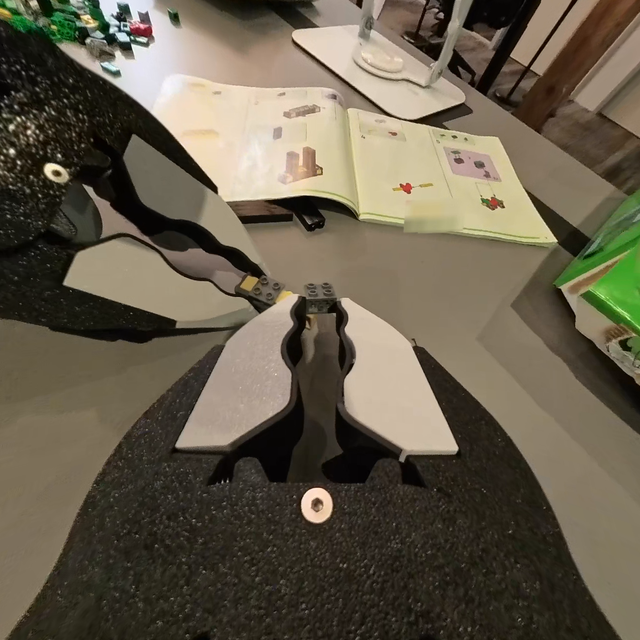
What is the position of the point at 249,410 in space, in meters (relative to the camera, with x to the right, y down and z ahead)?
(-0.019, 0.024, 0.071)

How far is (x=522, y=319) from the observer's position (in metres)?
0.22

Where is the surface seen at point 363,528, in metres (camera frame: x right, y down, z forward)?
(0.007, 0.036, 0.047)

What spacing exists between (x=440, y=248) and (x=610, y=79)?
3702mm

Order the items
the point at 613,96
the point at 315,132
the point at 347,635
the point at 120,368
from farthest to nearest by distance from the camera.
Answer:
the point at 613,96 → the point at 315,132 → the point at 120,368 → the point at 347,635

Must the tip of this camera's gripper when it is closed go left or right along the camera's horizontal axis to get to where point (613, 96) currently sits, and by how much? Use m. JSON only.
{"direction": "right", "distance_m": 2.550}

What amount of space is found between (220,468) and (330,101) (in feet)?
1.13

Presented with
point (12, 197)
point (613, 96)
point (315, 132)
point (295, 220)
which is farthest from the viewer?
point (613, 96)

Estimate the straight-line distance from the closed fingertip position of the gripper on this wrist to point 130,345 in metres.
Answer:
0.11

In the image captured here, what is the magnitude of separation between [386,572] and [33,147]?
0.470ft

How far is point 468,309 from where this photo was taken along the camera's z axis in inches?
8.27

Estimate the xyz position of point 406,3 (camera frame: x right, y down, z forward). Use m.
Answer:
(0.899, -3.272, 2.779)

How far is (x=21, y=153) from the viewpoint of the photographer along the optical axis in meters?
0.08

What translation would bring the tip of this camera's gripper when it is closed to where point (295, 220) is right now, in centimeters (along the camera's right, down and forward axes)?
(-2.0, -7.2, 7.6)

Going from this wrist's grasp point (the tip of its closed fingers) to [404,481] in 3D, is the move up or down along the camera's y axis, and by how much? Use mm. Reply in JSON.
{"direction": "down", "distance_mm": 48}

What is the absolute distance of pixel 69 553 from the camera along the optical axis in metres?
0.05

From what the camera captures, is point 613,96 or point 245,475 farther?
point 613,96

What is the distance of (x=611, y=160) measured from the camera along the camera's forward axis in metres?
2.02

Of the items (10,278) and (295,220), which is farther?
(295,220)

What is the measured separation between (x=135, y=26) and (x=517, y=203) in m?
0.46

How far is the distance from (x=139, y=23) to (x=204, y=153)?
22.9 centimetres

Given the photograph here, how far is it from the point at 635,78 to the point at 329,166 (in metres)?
3.76

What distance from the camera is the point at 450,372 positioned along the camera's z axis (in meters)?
0.18

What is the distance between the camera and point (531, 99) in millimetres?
1753

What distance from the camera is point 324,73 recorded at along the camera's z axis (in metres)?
0.34

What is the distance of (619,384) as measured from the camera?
20.4cm
